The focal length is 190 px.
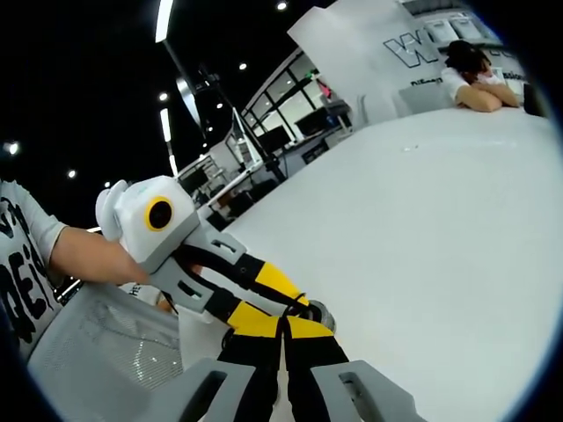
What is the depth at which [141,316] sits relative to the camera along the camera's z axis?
0.213 metres

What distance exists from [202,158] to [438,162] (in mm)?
4772

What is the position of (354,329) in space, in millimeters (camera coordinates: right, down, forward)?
(54, 81, 118)

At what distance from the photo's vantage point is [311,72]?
222.4 centimetres

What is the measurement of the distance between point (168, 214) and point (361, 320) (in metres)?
0.166

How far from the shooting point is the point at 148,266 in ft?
0.374

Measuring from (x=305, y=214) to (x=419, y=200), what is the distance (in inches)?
7.85

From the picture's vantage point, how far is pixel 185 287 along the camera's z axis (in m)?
0.129

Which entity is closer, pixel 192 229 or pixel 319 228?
pixel 192 229

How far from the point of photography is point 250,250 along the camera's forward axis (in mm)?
333

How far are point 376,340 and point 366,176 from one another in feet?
1.032

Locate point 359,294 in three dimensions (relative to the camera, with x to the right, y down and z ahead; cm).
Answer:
(6.5, 6.1, 14.3)

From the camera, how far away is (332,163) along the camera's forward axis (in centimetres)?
56.0

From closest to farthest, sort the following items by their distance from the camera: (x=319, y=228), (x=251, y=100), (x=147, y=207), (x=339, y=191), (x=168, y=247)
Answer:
(x=147, y=207), (x=168, y=247), (x=319, y=228), (x=339, y=191), (x=251, y=100)

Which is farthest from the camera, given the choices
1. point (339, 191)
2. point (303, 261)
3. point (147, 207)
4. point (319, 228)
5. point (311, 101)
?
point (311, 101)

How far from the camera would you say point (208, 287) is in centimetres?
13.0

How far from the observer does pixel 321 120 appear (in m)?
2.275

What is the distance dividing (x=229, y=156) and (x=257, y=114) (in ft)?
4.203

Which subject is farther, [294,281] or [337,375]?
[294,281]

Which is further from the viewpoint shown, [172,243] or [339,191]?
[339,191]

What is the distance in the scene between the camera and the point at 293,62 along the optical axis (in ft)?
7.445

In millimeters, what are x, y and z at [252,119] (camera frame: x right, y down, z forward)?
(-709, -2395, 3787)

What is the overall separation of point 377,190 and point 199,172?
3148 mm
